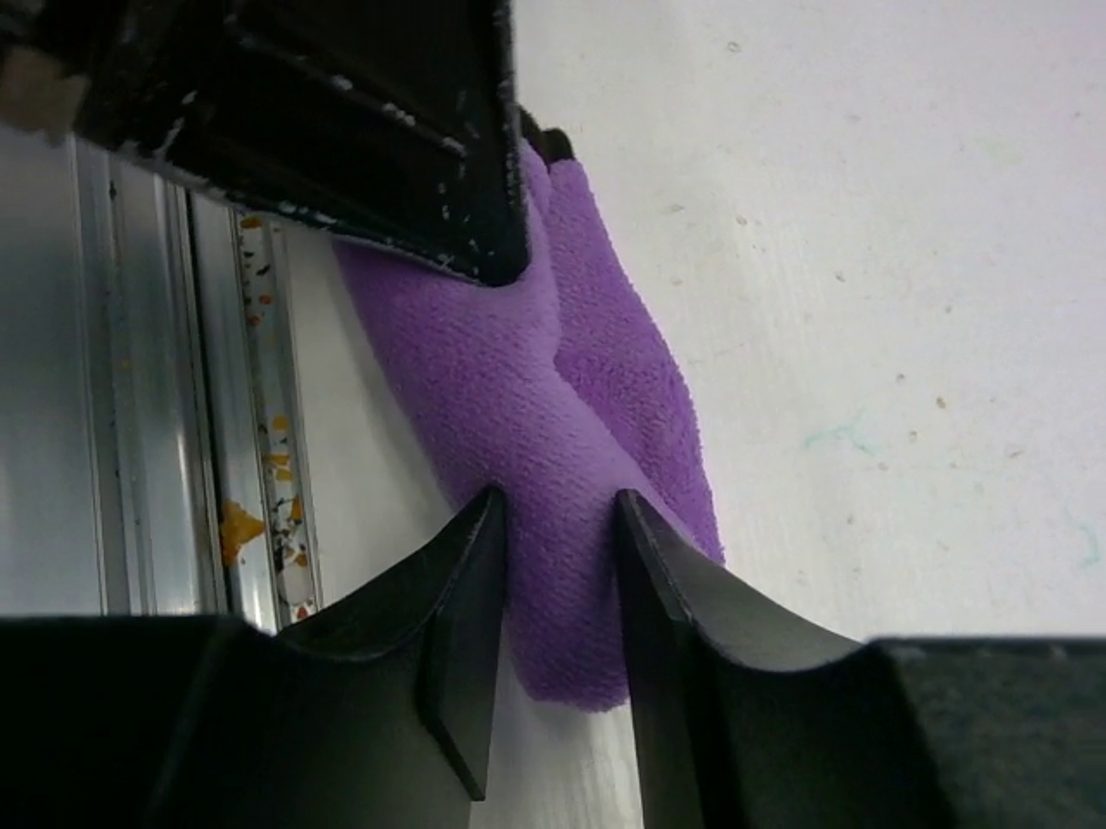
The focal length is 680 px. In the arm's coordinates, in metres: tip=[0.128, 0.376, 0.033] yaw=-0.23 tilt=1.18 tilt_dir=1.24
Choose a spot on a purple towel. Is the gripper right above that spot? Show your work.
Purple towel: pixel (540, 387)
Spot straight below the gripper: (560, 507)
Error right in the image ~ -0.007 m
Error up in the image ~ 0.023 m
Image right, in the arm's axes = (cos(yaw), sin(yaw)) = (cos(-0.23), sin(-0.23)) = (0.974, -0.228)
Image up, in the arm's axes = (-sin(yaw), cos(yaw)) = (0.228, 0.974)
Move = error right * image right + error up * image up = -0.007 * (0.974, -0.228) + 0.023 * (0.228, 0.974) = (-0.002, 0.024) m
Target = tip + move = (0.128, 0.376) + (-0.002, 0.024) = (0.126, 0.400) m
Length of the move = sqrt((-0.002)**2 + 0.024**2) = 0.024 m
Lined up (within 0.02 m)? 0.024 >= 0.02, so no
